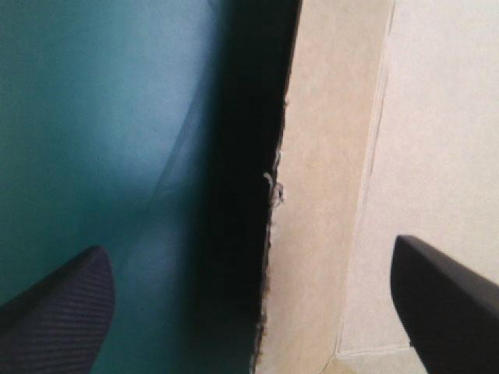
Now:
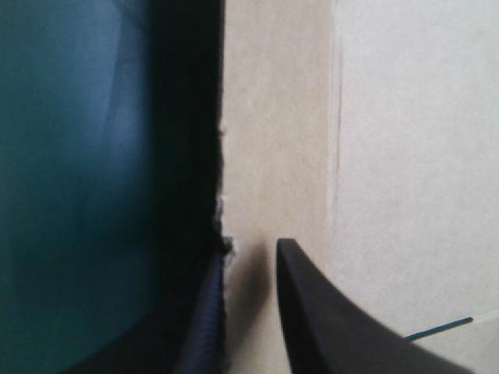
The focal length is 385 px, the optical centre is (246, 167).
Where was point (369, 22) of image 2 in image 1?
[413, 53]
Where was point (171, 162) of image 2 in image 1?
[238, 141]
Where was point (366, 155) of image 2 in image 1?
[396, 166]
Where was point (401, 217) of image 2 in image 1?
[419, 228]
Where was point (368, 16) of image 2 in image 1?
[413, 48]
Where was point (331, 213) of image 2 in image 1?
[360, 212]
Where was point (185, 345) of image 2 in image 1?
on the gripper
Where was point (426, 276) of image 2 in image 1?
hidden
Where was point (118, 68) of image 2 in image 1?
[211, 57]
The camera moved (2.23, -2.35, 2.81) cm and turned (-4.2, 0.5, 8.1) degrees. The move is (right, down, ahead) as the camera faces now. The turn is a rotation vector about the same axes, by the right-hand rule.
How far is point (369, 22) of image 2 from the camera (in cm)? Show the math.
Match in image 1: (413, 53)
Lens distortion: small
Without the rotation = (413, 53) rotated by (4.2, -0.5, -8.1) degrees = (393, -1)
Shift in x = 393 - 369 = 24 px
Pixels from centre = 393 - 246 = 147 px
Depth = (focal length * move right - pixels from centre * move ahead) / shift = (385 * 2.23 - 147 * 2.81) / 24 = (858.55 - 413.07) / 24 = 445.48 / 24 = 18.6 cm
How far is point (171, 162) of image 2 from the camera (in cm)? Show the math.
Match in image 1: (238, 141)
Lens distortion: small
Without the rotation = (238, 141) rotated by (4.2, -0.5, -8.1) degrees = (229, 114)
Shift in x = 229 - 171 = 58 px
Pixels from centre = 229 - 246 = -17 px
Depth = (focal length * move right - pixels from centre * move ahead) / shift = (385 * 2.23 - (-17) * 2.81) / 58 = (858.55 - (-47.77)) / 58 = 906.32 / 58 = 15.6 cm
